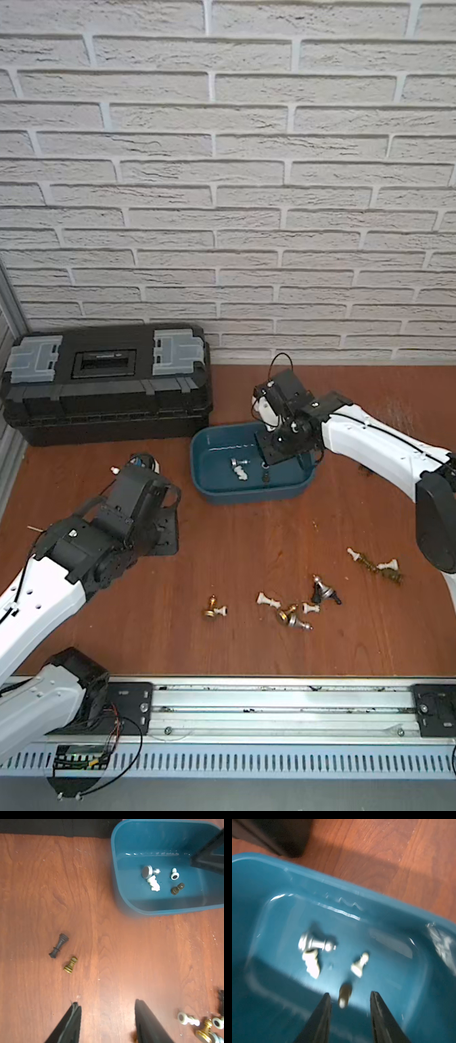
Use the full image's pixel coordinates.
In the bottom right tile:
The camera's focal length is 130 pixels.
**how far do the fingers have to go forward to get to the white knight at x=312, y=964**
60 mm.

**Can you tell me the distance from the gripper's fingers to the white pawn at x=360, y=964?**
62 mm.

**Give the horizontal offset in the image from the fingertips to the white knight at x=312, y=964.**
Left 52 mm.

